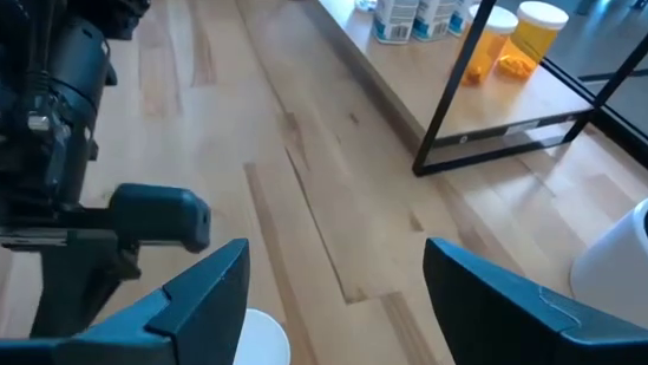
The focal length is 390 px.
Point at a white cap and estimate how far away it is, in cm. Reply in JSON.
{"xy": [540, 13], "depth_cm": 35.6}
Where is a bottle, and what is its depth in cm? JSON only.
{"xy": [385, 18], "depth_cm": 40.5}
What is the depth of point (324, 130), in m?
0.39
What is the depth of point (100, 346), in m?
0.04
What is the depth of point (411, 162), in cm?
36.9
